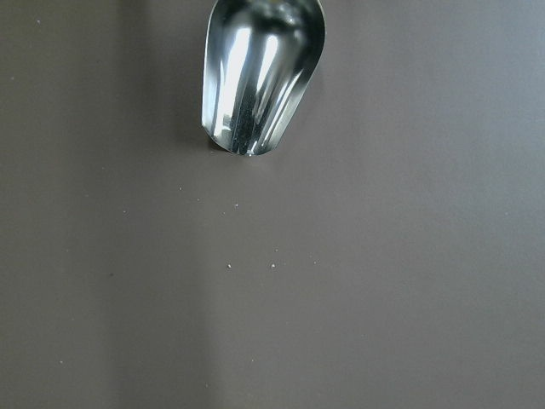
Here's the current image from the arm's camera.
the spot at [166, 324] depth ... 356 mm
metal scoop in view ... yes
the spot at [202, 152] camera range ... 360 mm
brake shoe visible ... no
